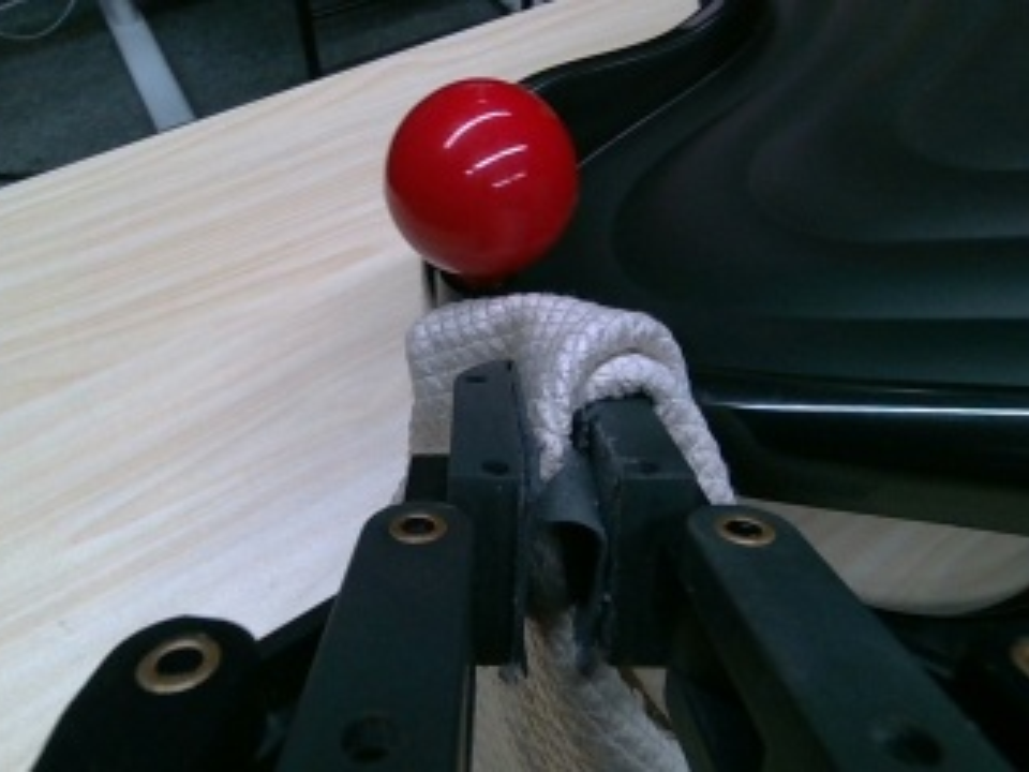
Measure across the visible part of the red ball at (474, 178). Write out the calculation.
Real size ≈ 3.1 cm
Opposite edges: (387, 178), (577, 178)
Size in pixels = 577 − 387 = 190 px
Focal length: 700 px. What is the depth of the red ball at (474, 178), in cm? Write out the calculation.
Depth = focal length × real size / size in pixels = 700 × 3.1 / 190 = 11.4 cm
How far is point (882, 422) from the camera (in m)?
0.097
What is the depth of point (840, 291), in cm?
11.9
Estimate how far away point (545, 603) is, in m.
0.090
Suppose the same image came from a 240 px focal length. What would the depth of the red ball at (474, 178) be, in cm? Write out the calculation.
Depth = focal length × real size / size in pixels = 240 × 3.1 / 190 = 3.9 cm
